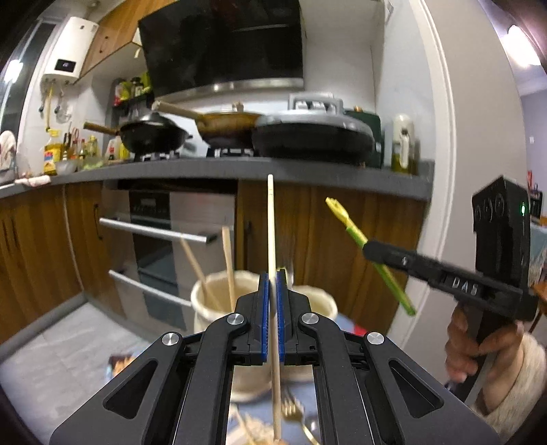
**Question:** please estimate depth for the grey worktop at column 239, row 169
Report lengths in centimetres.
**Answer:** Around 43.2 centimetres

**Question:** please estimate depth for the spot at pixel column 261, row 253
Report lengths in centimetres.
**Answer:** Around 49.7 centimetres

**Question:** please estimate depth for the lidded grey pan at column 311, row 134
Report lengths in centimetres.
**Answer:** Around 35.7 centimetres

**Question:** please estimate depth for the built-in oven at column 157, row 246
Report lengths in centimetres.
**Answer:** Around 57.0 centimetres

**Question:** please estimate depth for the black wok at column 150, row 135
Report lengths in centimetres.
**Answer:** Around 74.6 centimetres

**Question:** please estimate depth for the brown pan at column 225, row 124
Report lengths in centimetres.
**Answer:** Around 61.6 centimetres

